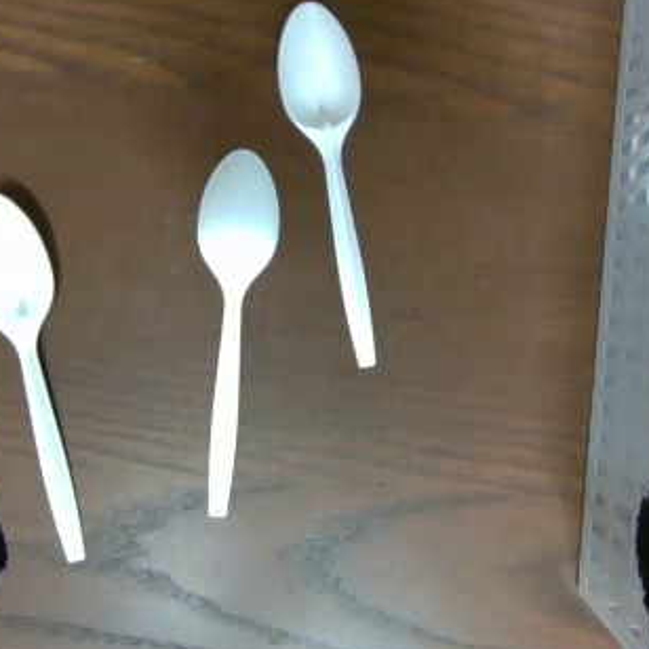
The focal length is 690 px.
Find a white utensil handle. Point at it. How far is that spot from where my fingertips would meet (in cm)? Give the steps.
Where the fingertips would meet: at (303, 526), depth: about 9.5 cm
White utensil handle: at (55, 464), depth: about 30.9 cm
Forward = object depth - fingertip depth = 30.9 - 9.5 = 21.4 cm
Right of the fingertips: about -11.4 cm
Down from the fingertips: about 4.8 cm
Straight-line distance = sqrt(forward^2 + right^2 + down^2) = sqrt(21.4^2 + (-11.4)^2 + 4.8^2) = 24.7 cm
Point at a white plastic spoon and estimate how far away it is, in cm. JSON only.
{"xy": [237, 211], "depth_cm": 31.6}
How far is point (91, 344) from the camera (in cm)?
31.4
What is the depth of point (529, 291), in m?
0.328
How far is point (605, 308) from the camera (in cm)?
32.2
